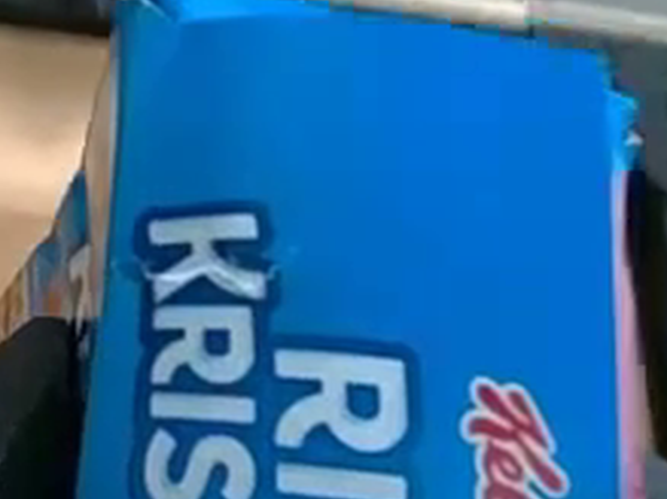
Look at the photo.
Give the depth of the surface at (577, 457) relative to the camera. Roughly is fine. 7 cm
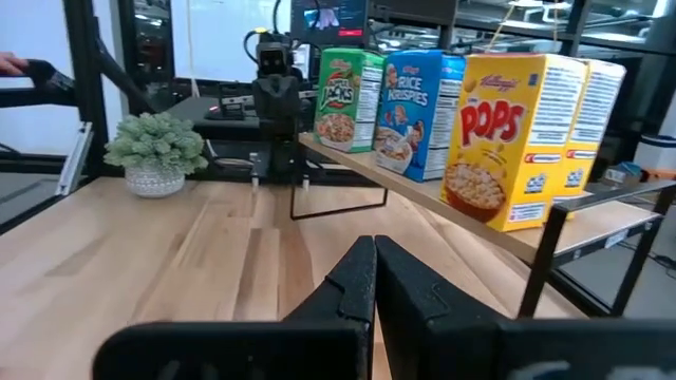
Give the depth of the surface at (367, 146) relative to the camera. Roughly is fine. 45 cm
